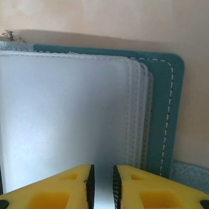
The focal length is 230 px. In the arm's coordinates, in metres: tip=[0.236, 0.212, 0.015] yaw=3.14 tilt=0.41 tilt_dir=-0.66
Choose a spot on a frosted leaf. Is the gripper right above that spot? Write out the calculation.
Frosted leaf: at (62, 116)
Going straight down, the gripper lands at: (106, 174)
Error right in the image ≈ -0.018 m
Error up in the image ≈ 0.025 m
Image right, in the arm's axes = (cos(yaw), sin(yaw)) = (cos(3.14), sin(3.14)) = (-1.000, 0.002)
Image up, in the arm's axes = (-sin(yaw), cos(yaw)) = (-0.002, -1.000)
Move = error right × image right + error up × image up = -0.018 × (-1.000, 0.002) + 0.025 × (-0.002, -1.000) = (0.018, -0.025) m
Target = tip + move = (0.236, 0.212) + (0.018, -0.025) = (0.254, 0.187) m
Length of the move = √(0.018² + (-0.025)²) = 0.031 m
Lined up (within 0.02 m)? 0.031 ≥ 0.02, so no
